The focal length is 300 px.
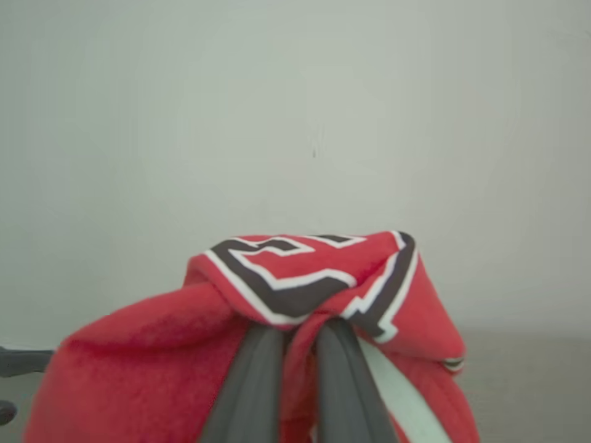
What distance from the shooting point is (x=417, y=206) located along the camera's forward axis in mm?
564

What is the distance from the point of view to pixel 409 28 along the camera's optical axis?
492mm

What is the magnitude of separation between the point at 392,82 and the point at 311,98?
0.138m

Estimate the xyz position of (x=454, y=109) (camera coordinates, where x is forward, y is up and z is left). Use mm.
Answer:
(516, 192, -273)

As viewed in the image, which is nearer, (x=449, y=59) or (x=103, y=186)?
(x=449, y=59)

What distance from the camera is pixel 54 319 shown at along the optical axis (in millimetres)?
680

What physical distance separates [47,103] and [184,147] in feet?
0.864

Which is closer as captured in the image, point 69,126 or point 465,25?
point 465,25

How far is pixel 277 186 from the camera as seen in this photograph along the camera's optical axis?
57.3cm

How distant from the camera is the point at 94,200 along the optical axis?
0.601 meters

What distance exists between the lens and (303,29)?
0.505 metres

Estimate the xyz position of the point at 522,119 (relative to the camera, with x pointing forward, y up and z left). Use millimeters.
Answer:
(510, 178, -395)

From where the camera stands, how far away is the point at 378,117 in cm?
53.1

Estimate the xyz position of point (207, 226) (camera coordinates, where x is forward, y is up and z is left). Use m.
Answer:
(0.601, -0.010, 0.177)

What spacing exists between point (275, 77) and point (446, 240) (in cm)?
43.6

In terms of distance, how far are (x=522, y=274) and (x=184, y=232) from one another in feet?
2.274

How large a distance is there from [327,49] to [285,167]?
203 mm

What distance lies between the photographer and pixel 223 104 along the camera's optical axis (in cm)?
54.4

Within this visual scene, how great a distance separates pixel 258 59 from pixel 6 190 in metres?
0.569

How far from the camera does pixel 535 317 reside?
1.972ft
